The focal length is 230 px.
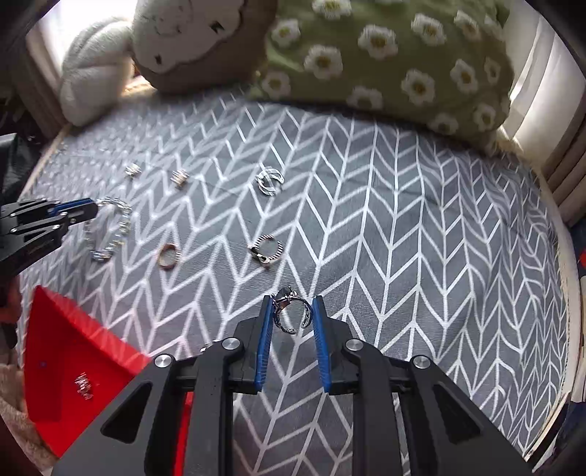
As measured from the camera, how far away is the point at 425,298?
154mm

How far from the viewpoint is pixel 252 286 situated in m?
0.164

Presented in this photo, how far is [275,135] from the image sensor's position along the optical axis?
23.0 cm

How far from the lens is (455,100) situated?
18.2 centimetres

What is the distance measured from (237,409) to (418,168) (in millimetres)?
279

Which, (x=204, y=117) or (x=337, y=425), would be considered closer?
(x=337, y=425)

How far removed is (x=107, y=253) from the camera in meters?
0.178

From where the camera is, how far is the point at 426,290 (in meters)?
0.157

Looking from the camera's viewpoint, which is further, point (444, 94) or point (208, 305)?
point (444, 94)

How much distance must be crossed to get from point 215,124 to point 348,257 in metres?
0.230

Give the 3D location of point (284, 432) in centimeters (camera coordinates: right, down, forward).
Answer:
(-0.5, 13.2, 11.6)

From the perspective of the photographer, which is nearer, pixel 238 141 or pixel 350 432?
pixel 350 432

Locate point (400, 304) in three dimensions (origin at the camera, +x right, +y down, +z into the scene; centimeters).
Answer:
(8.3, 4.6, 15.4)

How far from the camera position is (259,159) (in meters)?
0.218

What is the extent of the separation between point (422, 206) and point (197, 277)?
21.1 centimetres

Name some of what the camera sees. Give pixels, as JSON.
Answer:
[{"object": "dark-stone ring", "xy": [291, 311]}]

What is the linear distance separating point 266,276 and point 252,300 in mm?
21

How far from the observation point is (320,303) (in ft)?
0.373
